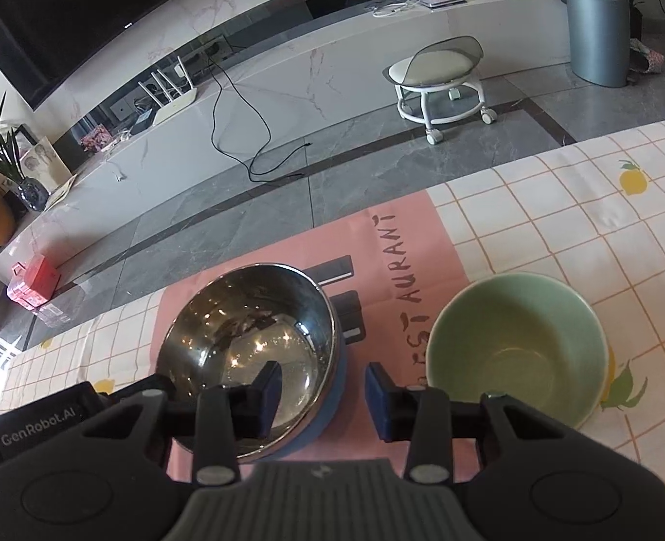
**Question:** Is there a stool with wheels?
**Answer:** Yes, in the background

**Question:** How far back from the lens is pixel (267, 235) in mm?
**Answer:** 986 mm

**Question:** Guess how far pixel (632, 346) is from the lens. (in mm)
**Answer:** 171 mm

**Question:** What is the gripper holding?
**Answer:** Nothing, its jaws are open

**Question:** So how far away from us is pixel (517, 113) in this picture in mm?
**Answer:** 929 mm

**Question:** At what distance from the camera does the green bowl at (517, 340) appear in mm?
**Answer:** 191 mm

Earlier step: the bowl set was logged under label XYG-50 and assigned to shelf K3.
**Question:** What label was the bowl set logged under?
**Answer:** XYG-50

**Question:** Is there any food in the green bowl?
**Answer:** No, it's empty

